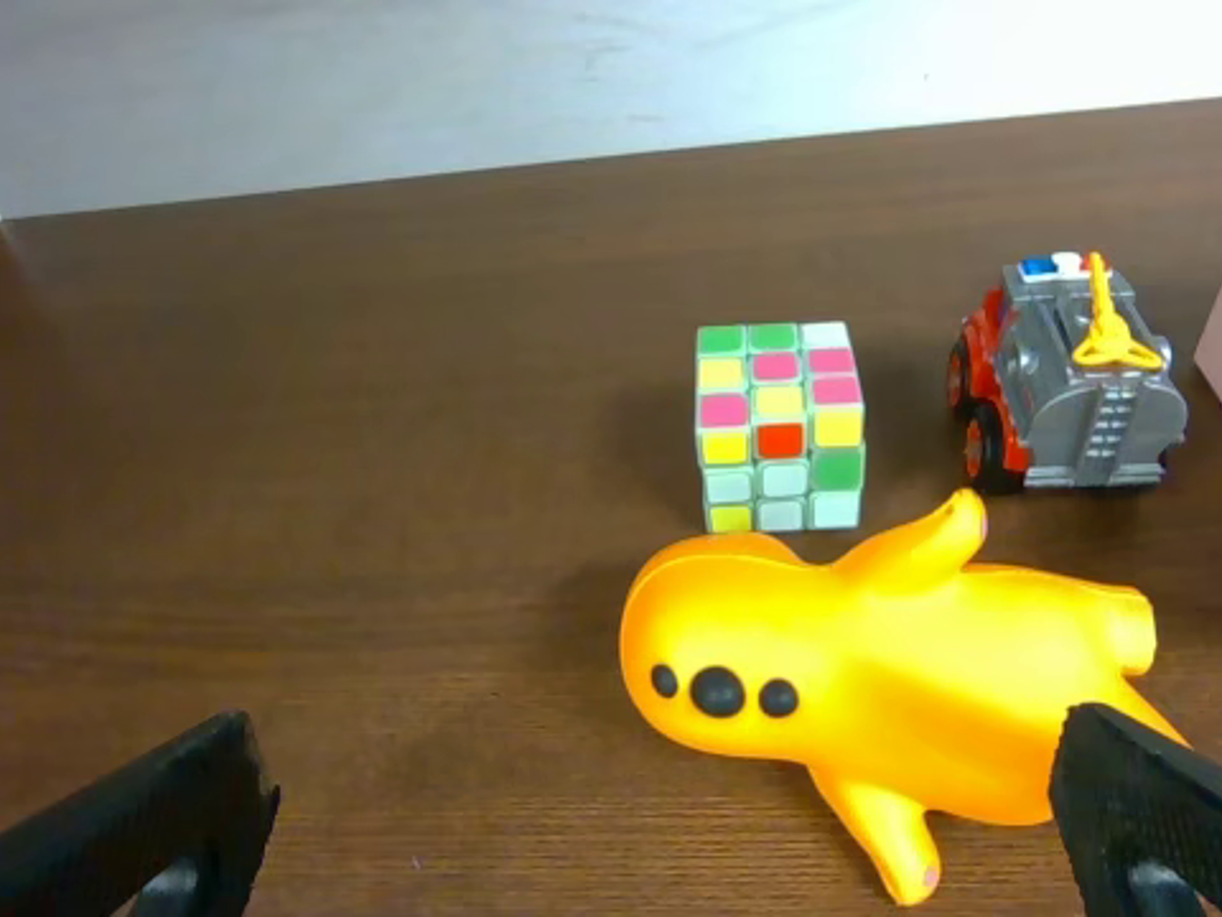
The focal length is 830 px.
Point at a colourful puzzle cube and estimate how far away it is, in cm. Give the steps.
Location: (777, 370)
Edges: (696, 430), (861, 424)
Apparent span = sqrt((861 - 696)^2 + (430 - 424)^2) = 165 px
Real span: about 5.5 cm
Distance = focal length * real span / apparent span = 830 * 5.5 / 165 = 27.7 cm
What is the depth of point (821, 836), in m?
0.23
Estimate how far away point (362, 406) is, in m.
0.40
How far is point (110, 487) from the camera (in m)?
0.37
